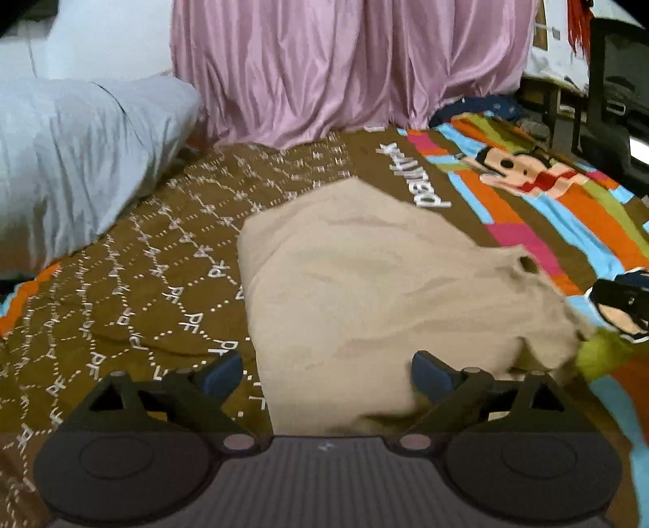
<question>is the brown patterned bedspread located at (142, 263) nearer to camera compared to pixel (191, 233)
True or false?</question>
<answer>True.</answer>
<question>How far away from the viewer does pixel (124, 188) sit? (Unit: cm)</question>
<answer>56.0 cm.</answer>
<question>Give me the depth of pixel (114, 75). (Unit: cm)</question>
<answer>88.8 cm.</answer>
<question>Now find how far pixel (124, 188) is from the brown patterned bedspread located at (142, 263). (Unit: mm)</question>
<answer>297 mm.</answer>
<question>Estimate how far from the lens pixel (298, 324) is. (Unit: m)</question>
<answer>0.186 m.</answer>
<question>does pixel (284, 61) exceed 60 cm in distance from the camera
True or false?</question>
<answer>True.</answer>
